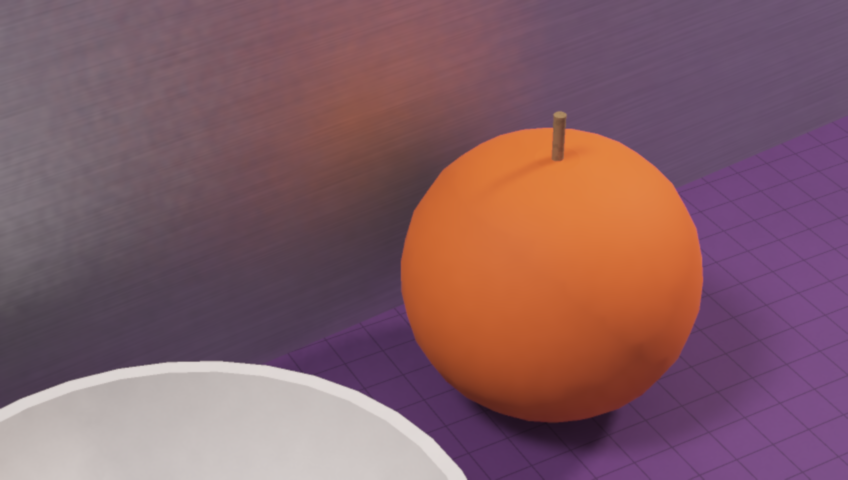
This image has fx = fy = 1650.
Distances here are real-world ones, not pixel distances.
Operator: How far apart, point to point, are pixel (171, 82) and pixel (376, 6)?
Robot: Approx. 4.7 cm.
Operator: camera to pixel (834, 415) distance pls
Robot: Approx. 35.4 cm.
Operator: How much further from the lens than pixel (218, 372) is pixel (795, 217)?
Robot: Approx. 10.3 cm.
Operator: depth of pixel (579, 116) relative to pixel (376, 6), how much more
Robot: Approx. 5.3 cm.
Operator: What is the distance between the camera and pixel (425, 422)?
Robot: Approx. 35.2 cm.
Operator: Report the depth value at pixel (171, 82).
Robot: Approx. 31.5 cm.
Operator: Find the distance between pixel (425, 422) and pixel (795, 217).
Robot: Approx. 12.0 cm.
Operator: Length of the straight line joining pixel (218, 372) and pixel (834, 415)?
Robot: Approx. 13.4 cm.
